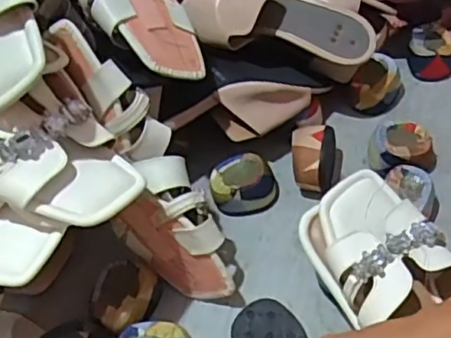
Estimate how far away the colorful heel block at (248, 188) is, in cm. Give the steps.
Edges: (208, 184), (278, 184)
True size ≈ 6.7 cm
Apparent size = 278 - 208 = 70 px
Focal length ≈ 600 px
Distance = focal length · true size / apparent size = 600 · 6.7 / 70 = 57.4 cm
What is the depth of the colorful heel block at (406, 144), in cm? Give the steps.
Edges: (367, 155), (436, 155)
True size ≈ 6.7 cm
Apparent size = 436 - 367 = 69 px
Distance = focal length · true size / apparent size = 600 · 6.7 / 69 = 58.3 cm
